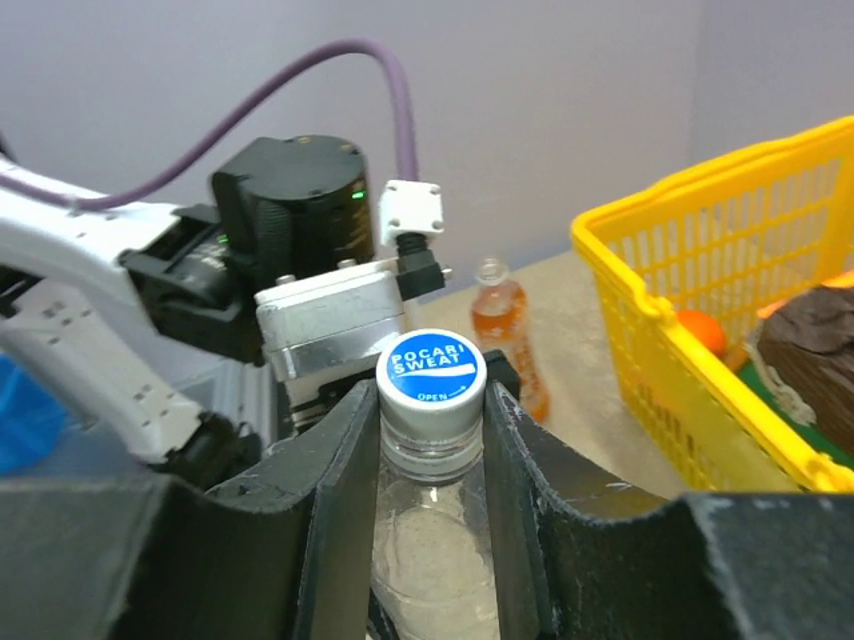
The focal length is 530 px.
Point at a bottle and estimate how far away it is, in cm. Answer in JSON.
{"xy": [434, 580], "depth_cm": 15.2}
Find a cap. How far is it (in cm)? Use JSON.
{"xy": [431, 372], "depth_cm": 13.3}
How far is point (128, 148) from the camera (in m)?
0.63
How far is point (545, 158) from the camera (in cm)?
77.7
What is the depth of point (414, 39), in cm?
63.8
